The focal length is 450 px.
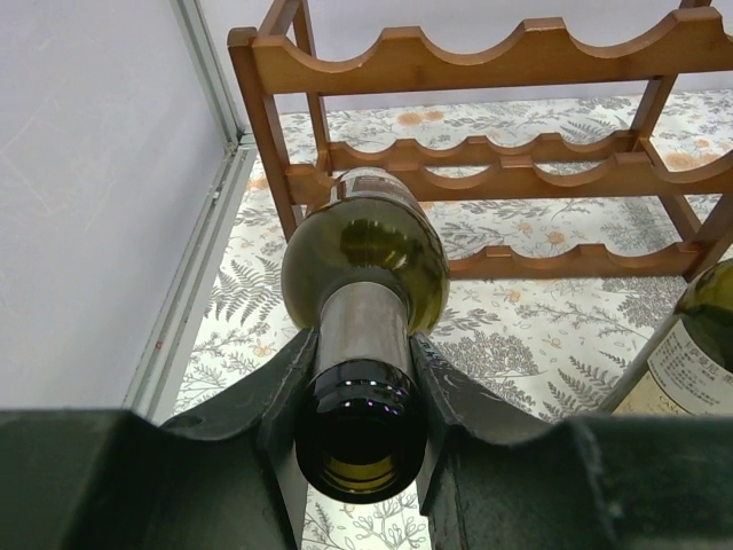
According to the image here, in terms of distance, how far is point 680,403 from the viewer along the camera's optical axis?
0.25m

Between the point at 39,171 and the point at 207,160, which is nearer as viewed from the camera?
the point at 39,171

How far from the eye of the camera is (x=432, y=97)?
736mm

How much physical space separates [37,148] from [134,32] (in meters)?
0.23

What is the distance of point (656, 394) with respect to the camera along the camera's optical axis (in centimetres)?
26.8

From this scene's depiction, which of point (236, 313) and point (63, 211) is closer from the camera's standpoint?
point (63, 211)

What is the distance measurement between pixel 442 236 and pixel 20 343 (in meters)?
0.43

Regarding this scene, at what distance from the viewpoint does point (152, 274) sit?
1.812ft

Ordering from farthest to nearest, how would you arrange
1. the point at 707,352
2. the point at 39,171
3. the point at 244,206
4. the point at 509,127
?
the point at 509,127, the point at 244,206, the point at 39,171, the point at 707,352

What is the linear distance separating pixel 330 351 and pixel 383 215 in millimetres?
70

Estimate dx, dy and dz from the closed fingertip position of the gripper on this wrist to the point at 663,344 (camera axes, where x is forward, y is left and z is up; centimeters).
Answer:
(11.0, -17.5, -1.9)

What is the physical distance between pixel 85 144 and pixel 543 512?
523 millimetres

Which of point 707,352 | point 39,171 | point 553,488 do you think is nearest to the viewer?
point 553,488

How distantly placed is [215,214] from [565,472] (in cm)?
66.2

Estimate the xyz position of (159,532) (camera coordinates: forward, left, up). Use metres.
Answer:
(0.031, 0.015, -0.018)

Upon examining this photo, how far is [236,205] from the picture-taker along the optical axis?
2.068ft

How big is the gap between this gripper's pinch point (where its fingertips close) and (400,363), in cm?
4.2

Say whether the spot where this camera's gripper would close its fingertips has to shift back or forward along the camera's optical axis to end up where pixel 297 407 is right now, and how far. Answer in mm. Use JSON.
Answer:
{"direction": "back", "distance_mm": 68}

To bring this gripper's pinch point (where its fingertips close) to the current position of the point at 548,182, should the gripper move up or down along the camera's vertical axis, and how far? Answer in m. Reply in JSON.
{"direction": "up", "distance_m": 0.103}

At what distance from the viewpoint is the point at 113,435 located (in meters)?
0.03

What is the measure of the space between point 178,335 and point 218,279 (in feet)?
0.26

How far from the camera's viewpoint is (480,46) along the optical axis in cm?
66.6

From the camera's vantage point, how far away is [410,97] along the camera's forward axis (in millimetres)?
738

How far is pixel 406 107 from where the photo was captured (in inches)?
29.40

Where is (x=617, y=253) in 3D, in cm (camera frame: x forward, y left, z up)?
(50.4, -28.4, 2.9)

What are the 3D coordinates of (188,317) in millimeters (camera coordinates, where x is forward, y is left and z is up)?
(512, 207, -45)

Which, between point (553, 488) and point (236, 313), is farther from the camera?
point (236, 313)
